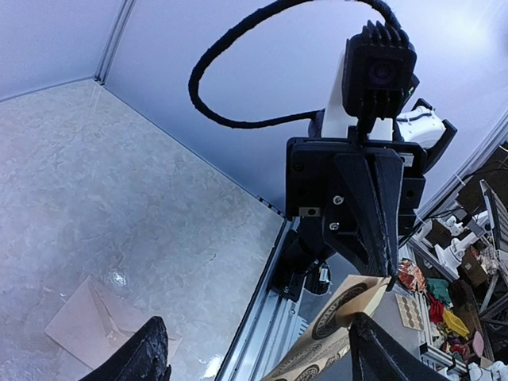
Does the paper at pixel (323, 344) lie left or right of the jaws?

Right

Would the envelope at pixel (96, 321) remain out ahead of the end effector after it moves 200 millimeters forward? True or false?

False

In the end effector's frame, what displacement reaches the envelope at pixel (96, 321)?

21 centimeters to the left, 20 centimeters down, 13 centimeters forward

